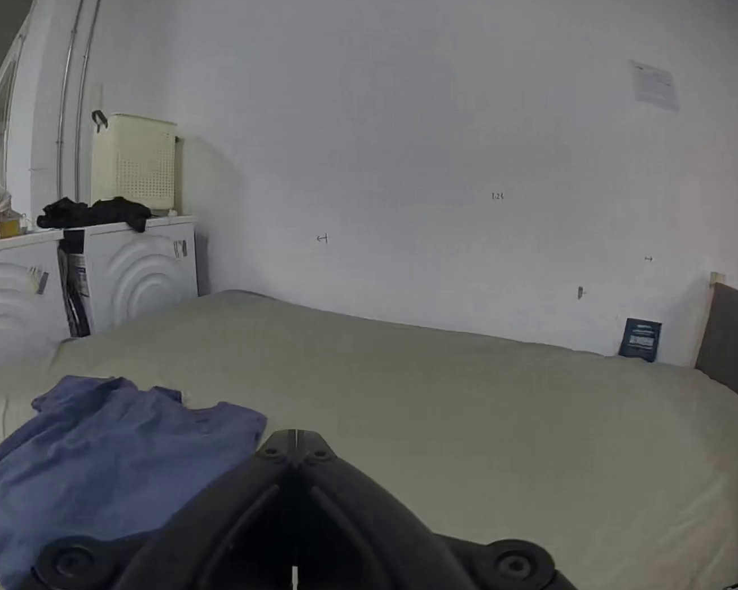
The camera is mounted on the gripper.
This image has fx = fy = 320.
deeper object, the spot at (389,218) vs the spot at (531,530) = The spot at (389,218)
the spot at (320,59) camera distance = 42 inches
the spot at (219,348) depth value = 31 inches
